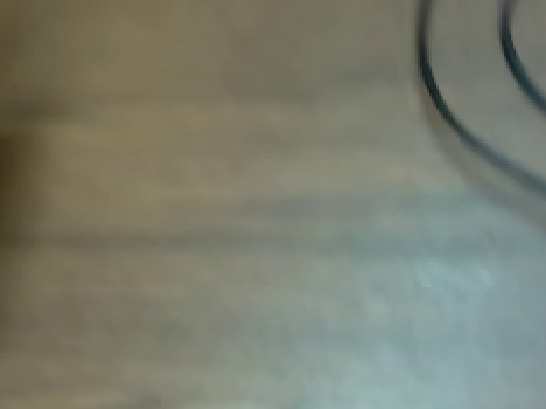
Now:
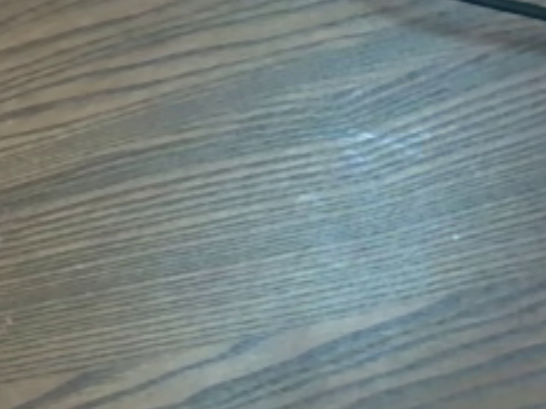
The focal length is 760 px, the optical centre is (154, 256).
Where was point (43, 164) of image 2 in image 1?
[166, 221]
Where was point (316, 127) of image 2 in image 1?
[398, 251]
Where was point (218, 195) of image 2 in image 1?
[303, 284]
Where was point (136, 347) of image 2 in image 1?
[201, 389]
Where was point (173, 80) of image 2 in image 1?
[291, 183]
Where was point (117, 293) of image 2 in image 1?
[198, 341]
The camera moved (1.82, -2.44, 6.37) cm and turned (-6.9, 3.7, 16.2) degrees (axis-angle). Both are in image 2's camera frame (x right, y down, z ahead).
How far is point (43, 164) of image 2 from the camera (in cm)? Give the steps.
Match in image 1: (166, 221)
Lens distortion: small
With the camera's turn undone = (166, 221) rotated by (6.9, -3.7, -16.2) degrees = (94, 134)
Shift in x = 94 - 43 = 51 px
Pixels from centre = 94 - 154 = -60 px
Depth = (focal length * move right - pixels from centre * move ahead) / shift = (760 * 1.82 - (-60) * 6.37) / 51 = (1383.2 - (-382.2)) / 51 = 1765.4 / 51 = 34.6 cm
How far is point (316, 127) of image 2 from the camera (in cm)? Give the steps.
Match in image 1: (398, 251)
Lens distortion: small
With the camera's turn undone = (398, 251) rotated by (6.9, -3.7, -16.2) degrees = (325, 100)
Shift in y = 100 - 127 = -27 px
Pixels from centre = 100 - 256 = -156 px
Depth = (focal length * move down - pixels from centre * move ahead) / shift = (760 * (-2.44) - (-156) * 6.37) / (-27) = (-1854.4 - (-993.72)) / (-27) = -860.68 / (-27) = 31.9 cm
